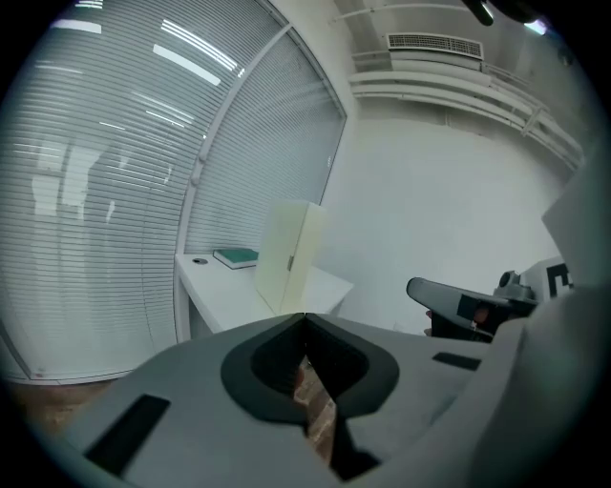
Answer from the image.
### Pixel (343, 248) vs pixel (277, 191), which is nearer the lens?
pixel (277, 191)

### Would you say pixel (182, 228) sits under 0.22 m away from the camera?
no

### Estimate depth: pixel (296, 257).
roughly 0.350 m

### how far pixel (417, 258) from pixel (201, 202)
roughly 1.627 m

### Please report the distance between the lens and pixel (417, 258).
roughly 1.115 m

